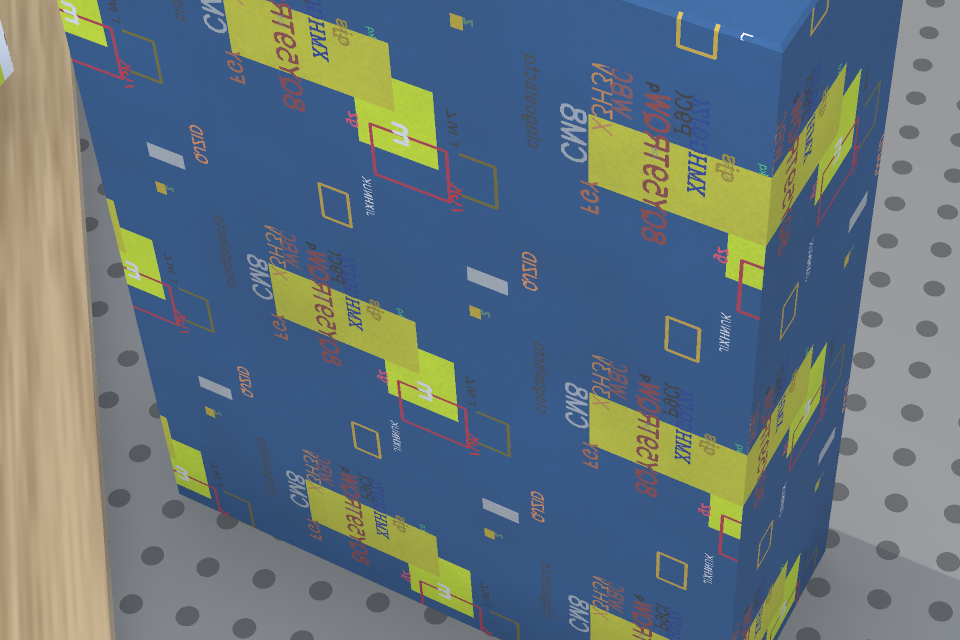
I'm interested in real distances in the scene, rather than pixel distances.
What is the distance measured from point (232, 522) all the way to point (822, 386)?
164 millimetres

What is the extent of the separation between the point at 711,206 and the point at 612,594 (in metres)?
0.132

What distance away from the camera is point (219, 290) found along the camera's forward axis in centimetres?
46.3

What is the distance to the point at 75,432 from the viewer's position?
0.546 m

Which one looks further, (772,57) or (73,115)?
(73,115)

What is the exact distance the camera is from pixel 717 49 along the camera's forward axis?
337 mm

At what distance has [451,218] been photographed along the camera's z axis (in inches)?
15.87

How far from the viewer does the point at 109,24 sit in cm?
41.5

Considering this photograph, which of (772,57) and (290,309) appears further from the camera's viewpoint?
(290,309)

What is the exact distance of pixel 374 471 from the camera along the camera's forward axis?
1.587 ft

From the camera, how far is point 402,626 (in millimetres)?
514

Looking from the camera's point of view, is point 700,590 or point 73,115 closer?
point 700,590

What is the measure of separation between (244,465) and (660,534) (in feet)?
0.386

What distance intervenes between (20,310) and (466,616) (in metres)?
0.154

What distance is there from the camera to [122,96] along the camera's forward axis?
0.430m

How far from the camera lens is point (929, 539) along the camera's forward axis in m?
0.524

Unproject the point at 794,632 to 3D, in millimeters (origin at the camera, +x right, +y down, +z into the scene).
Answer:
(74, 74, 508)

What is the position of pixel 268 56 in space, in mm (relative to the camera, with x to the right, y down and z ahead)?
(-39, -49, 397)

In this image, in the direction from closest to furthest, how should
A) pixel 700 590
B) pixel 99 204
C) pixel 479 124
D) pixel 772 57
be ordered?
pixel 772 57, pixel 479 124, pixel 700 590, pixel 99 204

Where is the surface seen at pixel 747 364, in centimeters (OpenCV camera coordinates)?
(4.8, 0.8, 38.9)

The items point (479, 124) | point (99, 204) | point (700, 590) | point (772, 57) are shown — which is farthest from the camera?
point (99, 204)

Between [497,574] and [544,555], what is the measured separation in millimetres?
20

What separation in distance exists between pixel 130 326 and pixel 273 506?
8.6cm
